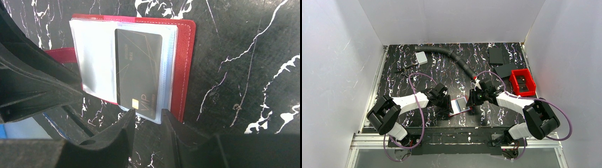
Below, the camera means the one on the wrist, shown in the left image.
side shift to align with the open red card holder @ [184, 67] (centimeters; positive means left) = -3
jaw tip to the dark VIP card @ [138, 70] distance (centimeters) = 4
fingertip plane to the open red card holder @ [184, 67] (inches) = 1
